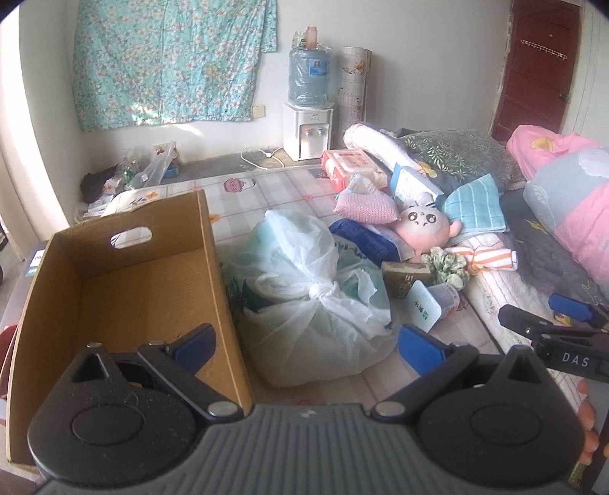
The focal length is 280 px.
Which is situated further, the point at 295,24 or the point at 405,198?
the point at 295,24

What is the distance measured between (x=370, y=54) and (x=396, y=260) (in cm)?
180.8

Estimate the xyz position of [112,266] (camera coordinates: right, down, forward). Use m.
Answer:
(-0.356, 0.010, 0.429)

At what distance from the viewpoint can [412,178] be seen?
522mm

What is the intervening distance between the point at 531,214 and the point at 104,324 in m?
0.990

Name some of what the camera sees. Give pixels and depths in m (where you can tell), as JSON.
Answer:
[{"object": "orange-striped rolled cloth", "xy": [483, 259], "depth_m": 0.381}, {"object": "blue checked towel", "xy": [476, 206], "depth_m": 0.452}, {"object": "empty cardboard box", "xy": [126, 289], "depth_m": 0.408}, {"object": "knotted white plastic bag", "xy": [312, 305], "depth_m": 0.305}, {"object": "green scrunchie", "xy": [445, 263], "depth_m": 0.402}, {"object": "water dispenser", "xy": [308, 114]}]

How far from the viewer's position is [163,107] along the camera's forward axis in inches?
58.70

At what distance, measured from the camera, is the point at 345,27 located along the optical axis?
4.742 ft

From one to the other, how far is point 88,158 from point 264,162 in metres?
1.296

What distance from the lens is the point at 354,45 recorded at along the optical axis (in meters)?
1.557

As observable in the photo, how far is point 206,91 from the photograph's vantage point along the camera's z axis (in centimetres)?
153.0

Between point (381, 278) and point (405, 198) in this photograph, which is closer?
point (381, 278)

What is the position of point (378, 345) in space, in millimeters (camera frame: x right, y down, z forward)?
(88, 105, 336)

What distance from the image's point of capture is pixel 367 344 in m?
0.318

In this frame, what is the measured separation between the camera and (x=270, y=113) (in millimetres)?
1794

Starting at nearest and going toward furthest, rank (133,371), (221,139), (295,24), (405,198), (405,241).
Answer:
1. (133,371)
2. (405,241)
3. (405,198)
4. (295,24)
5. (221,139)

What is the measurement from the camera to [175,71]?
1.360 m

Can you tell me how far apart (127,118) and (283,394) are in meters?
1.925
